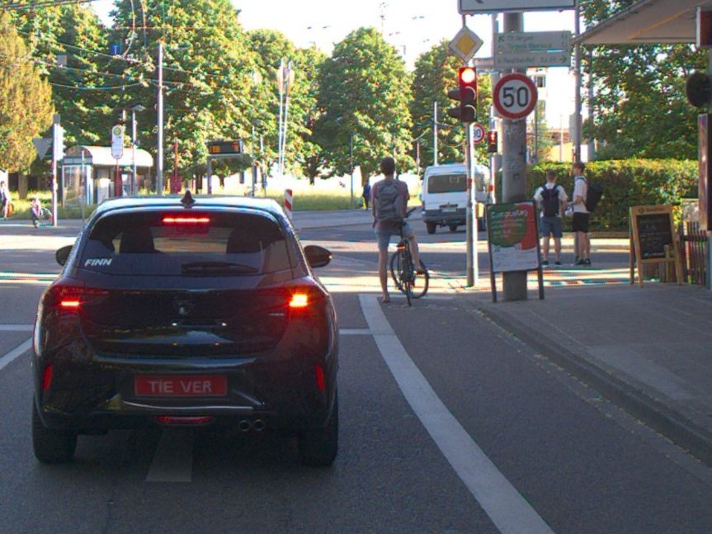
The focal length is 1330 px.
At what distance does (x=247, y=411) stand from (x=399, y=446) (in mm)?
1529

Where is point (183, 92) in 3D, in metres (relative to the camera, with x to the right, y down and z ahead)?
(-9.71, -9.35, 74.40)

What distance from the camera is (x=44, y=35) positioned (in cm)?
7167

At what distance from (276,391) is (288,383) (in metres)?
0.12

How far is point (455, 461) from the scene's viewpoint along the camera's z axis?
25.2ft

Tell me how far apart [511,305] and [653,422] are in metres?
7.98

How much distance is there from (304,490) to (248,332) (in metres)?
0.83

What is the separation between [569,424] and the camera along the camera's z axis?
8.90 m

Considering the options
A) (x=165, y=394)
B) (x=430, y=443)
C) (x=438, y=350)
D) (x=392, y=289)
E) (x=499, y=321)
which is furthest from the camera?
(x=392, y=289)

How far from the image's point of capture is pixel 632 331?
13.0 metres

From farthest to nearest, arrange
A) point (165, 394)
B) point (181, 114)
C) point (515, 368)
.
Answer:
point (181, 114) → point (515, 368) → point (165, 394)

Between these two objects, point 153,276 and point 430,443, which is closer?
point 153,276

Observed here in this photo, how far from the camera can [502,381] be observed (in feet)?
35.0

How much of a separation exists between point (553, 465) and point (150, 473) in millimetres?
2287

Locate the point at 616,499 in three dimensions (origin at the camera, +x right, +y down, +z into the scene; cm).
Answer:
(129, 110, 687)

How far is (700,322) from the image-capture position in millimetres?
13521

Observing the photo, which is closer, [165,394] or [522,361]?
[165,394]

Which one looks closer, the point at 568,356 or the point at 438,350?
the point at 568,356

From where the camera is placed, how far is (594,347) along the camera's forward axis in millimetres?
11873

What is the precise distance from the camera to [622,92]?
42.4 m

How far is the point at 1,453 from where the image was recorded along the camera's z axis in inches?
297

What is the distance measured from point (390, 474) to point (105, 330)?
170cm

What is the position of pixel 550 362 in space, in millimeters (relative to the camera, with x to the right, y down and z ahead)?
(1687, 793, 11903)
